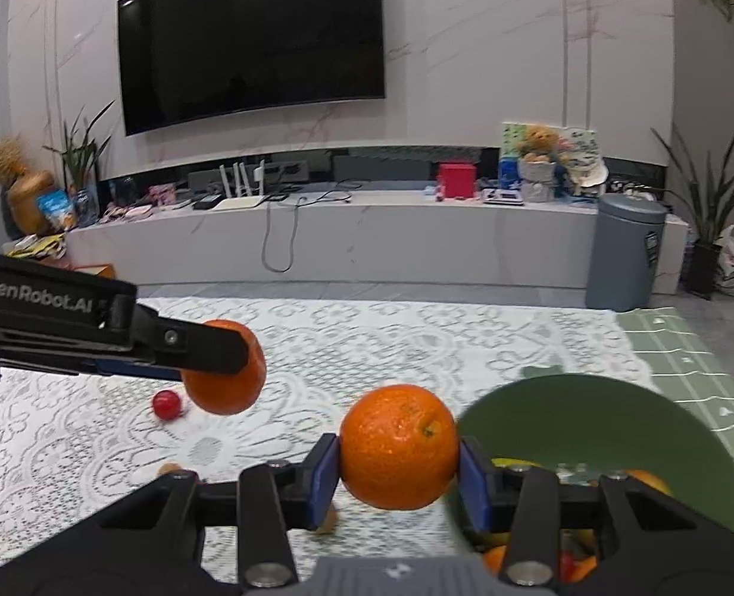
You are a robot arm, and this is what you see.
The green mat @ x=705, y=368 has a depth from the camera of forty-two centimetres.
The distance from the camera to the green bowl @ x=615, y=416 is twenty-nine centimetres.
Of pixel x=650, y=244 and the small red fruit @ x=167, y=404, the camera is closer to the small red fruit @ x=167, y=404.
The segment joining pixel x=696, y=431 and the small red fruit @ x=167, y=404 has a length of forty-six centimetres.
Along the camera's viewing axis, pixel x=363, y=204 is one hundred sixty-four centimetres out.
